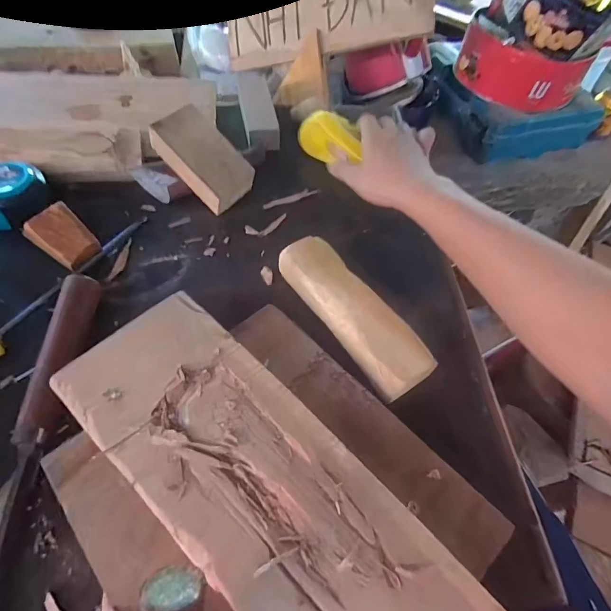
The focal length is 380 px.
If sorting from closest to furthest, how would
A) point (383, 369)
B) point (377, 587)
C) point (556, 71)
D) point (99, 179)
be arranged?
point (377, 587) → point (383, 369) → point (99, 179) → point (556, 71)

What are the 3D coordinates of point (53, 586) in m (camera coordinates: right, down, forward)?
(-0.170, 0.190, 0.258)

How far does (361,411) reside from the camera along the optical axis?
310 mm

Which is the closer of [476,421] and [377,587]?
[377,587]

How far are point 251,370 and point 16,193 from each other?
31.6 cm

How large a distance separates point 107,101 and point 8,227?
222 mm

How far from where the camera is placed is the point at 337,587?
0.229m

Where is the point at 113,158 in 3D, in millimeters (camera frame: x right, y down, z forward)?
(-226, -173, 449)

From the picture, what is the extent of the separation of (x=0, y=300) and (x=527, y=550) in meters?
0.512

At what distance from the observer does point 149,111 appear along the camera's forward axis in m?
0.505

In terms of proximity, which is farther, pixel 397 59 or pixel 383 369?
pixel 397 59

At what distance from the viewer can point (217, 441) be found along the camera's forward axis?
26.7cm

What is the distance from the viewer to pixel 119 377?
28.8 centimetres

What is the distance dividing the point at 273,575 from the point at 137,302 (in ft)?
0.865

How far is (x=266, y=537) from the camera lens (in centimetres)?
24.0

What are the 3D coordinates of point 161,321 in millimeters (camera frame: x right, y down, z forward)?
(-120, 14, 316)

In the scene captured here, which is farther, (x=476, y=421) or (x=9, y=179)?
(x=9, y=179)

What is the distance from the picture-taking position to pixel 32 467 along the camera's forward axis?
285 millimetres

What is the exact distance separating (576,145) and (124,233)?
0.902 m

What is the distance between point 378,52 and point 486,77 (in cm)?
20.9

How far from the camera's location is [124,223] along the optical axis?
43.1 centimetres

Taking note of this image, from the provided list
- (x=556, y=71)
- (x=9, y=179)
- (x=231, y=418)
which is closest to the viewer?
(x=231, y=418)

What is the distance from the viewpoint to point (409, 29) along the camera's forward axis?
0.591 meters
